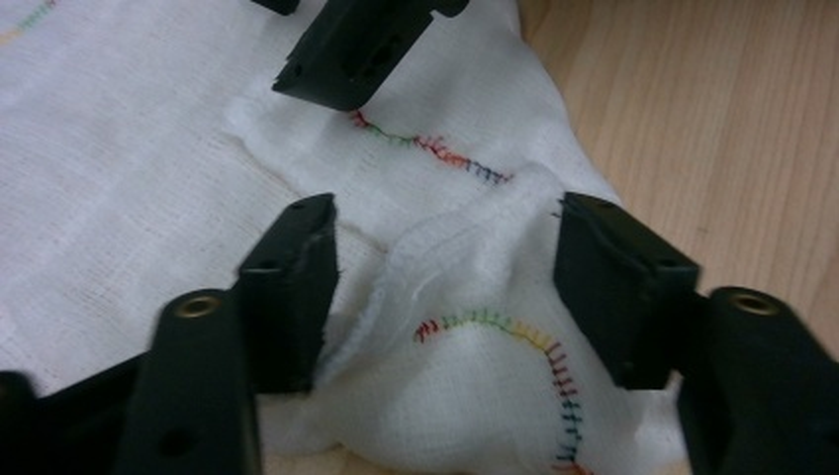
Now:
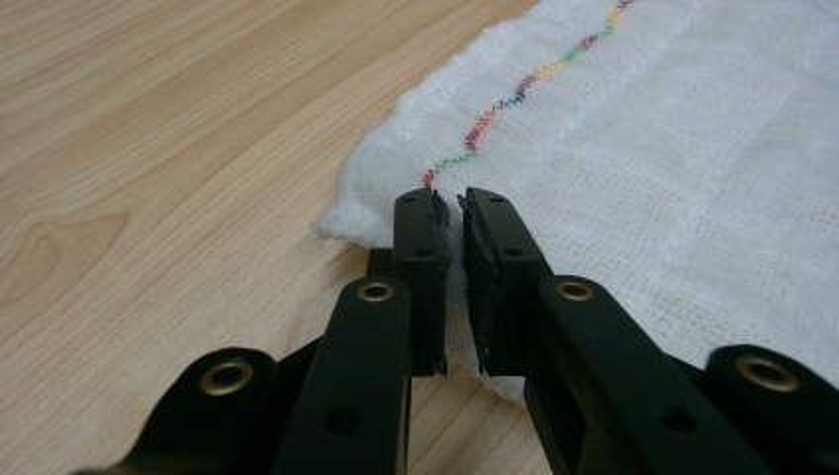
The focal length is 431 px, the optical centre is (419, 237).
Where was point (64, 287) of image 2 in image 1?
out of view
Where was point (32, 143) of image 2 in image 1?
out of view
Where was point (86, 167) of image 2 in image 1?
out of view
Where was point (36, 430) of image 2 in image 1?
out of view
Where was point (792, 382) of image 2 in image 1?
on the gripper
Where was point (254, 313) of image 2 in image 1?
out of view
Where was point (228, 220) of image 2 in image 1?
out of view
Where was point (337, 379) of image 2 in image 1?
on the gripper
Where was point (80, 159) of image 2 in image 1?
out of view
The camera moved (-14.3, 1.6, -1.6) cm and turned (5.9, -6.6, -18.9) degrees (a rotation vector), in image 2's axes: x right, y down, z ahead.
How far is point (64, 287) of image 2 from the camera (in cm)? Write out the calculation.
Match in image 1: out of view, so can't triangulate
Depth by eye ~ 12.1 cm
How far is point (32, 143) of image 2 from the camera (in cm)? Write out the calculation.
Match in image 1: out of view, so can't triangulate
Depth by eye ~ 14.3 cm
